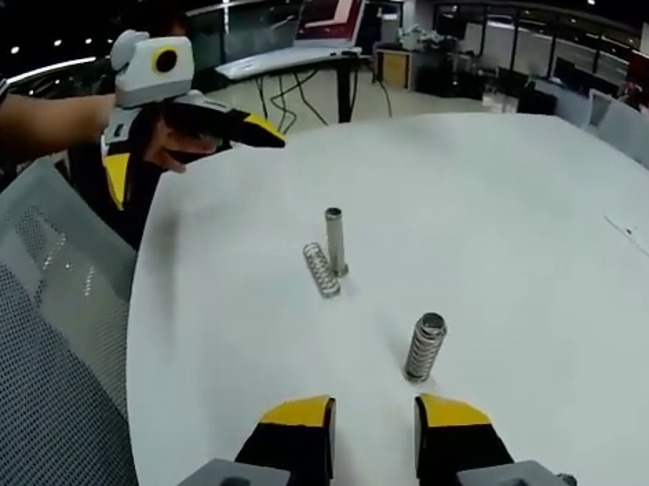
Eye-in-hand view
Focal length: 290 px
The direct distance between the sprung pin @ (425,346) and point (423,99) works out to 4.95 m.
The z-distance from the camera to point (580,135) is 0.61 m.
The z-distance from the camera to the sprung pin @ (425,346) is 0.13 m.
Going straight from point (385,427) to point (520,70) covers 5.78 m.
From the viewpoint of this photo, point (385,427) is 0.14 m away.
